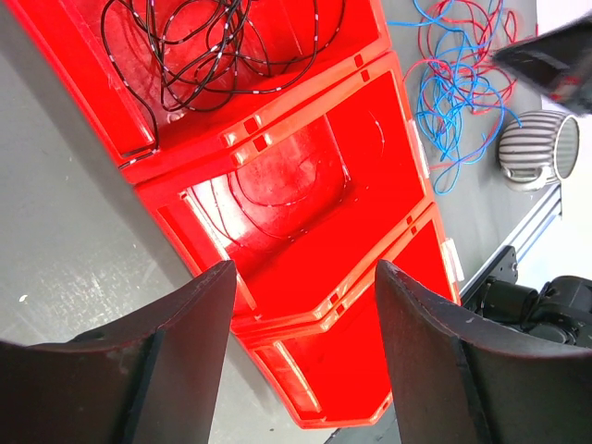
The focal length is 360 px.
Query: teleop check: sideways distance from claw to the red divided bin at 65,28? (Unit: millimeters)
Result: Left by 106 mm
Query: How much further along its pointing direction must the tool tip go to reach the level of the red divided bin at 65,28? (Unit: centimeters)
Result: 8.6 cm
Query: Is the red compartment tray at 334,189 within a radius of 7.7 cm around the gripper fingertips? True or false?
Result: False
